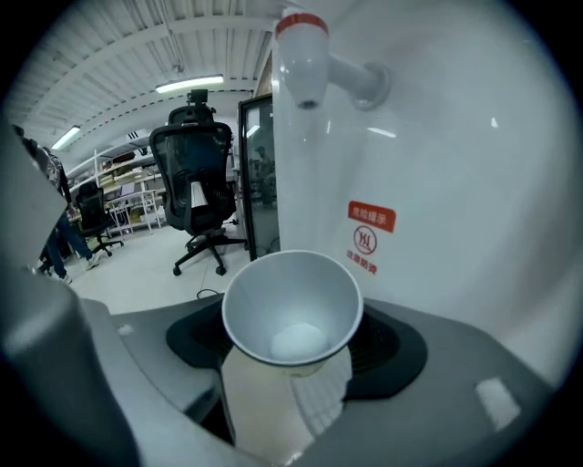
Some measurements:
What's the camera depth reading for the surface at 240,263? Roughly is fine. 103 centimeters
does the camera sit more than 23 centimeters from the surface at 189,120 yep
Estimate how far the surface at 240,263 lies from the surface at 245,207 in the physical scene. Roughly is fine. 51 centimeters
Find out if the surface at 244,200 is farther than 40 centimeters from the camera yep
Work out how far the surface at 224,204 is from the camera's viewpoint. Roughly is fine. 91 centimeters
